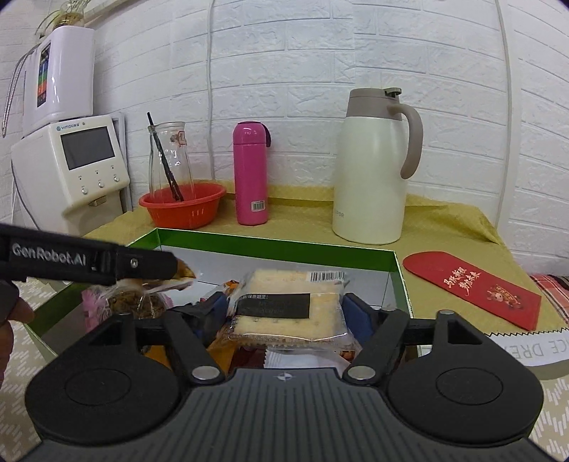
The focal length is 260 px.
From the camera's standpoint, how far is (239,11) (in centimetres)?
45.0

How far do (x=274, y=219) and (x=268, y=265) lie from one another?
272 mm

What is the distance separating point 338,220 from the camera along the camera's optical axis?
1.556ft

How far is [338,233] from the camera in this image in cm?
47.8

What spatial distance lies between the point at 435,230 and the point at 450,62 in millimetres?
363

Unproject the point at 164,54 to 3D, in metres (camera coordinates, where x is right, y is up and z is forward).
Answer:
(-0.319, 0.465, 0.529)

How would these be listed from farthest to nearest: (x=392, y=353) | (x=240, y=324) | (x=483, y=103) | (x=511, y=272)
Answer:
(x=483, y=103)
(x=511, y=272)
(x=240, y=324)
(x=392, y=353)

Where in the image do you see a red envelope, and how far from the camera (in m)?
[473, 288], 0.290 m

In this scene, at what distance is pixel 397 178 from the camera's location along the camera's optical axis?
1.316 ft

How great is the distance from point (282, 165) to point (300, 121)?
0.10 m

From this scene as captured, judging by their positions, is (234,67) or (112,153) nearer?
(234,67)

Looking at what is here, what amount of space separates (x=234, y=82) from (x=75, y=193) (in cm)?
46.4

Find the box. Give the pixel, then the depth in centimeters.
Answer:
[267,242], 28.1 centimeters

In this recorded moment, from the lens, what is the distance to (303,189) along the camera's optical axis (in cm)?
56.5

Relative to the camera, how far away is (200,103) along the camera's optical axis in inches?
22.09

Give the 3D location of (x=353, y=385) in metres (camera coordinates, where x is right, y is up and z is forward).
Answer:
(0.015, -0.035, 0.052)

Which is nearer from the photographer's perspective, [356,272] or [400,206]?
[356,272]

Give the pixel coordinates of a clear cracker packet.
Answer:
[288, 305]

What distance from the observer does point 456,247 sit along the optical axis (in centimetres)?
41.1

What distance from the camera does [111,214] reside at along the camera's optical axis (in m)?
0.67

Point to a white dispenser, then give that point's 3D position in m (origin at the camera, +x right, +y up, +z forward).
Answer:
(71,166), at (-0.527, 0.158, 0.480)
